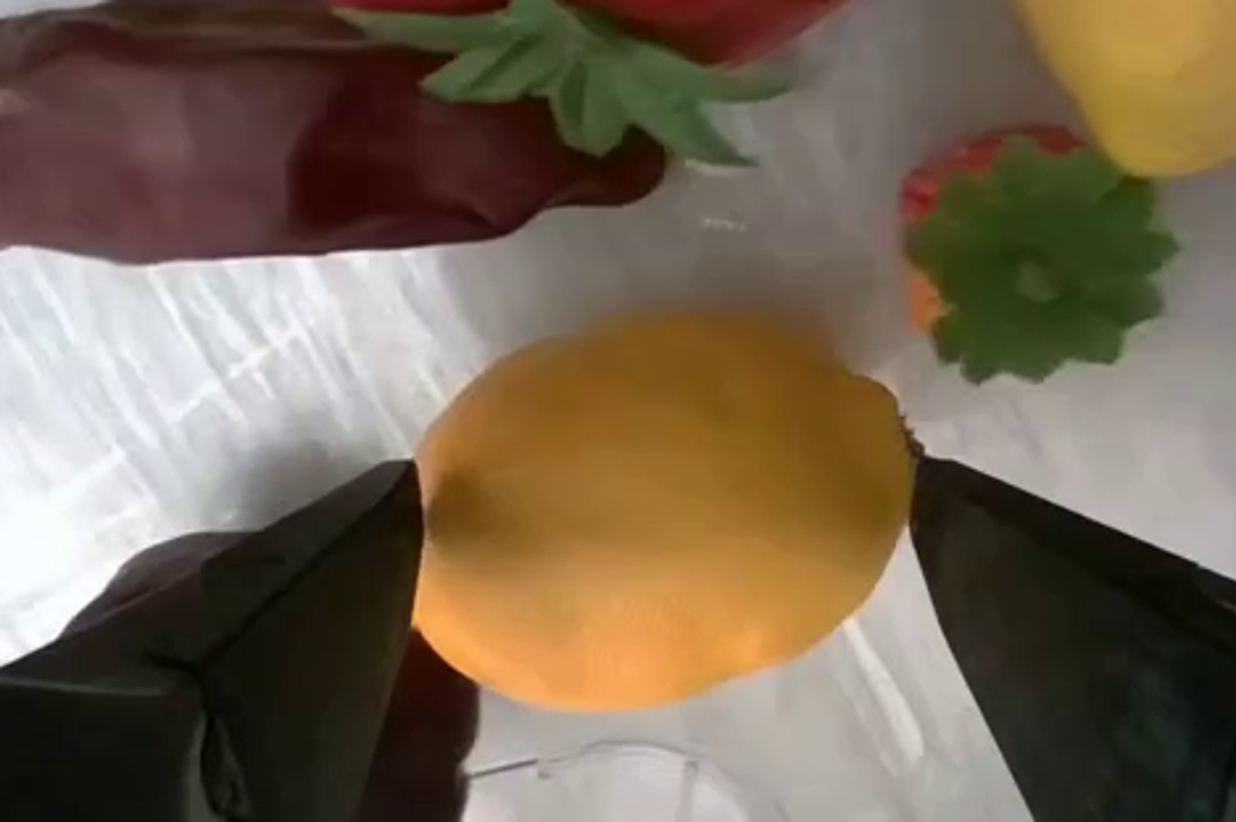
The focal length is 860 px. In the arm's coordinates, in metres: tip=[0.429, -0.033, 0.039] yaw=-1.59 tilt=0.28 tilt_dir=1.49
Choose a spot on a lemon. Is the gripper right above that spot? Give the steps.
Lemon: at (660, 515)
Spot straight below the gripper: (667, 504)
Gap right in the image ≈ 0.001 m
Gap up in the image ≈ 0.005 m
Image right, in the arm's axes = (cos(yaw), sin(yaw)) = (cos(-1.59), sin(-1.59)) = (-0.019, -1.000)
Image up, in the arm's axes = (-sin(yaw), cos(yaw)) = (1.000, -0.019)
Move = gap right * image right + gap up * image up = 0.001 * (-0.019, -1.000) + 0.005 * (1.000, -0.019) = (0.005, -0.001) m
New position = tip + move = (0.429, -0.033) + (0.005, -0.001) = (0.434, -0.034) m
Length of the move = sqrt(0.005^2 + (-0.001)^2) = 0.005 m
Lined up (within 0.02 m)? 0.005 < 0.02, so yes
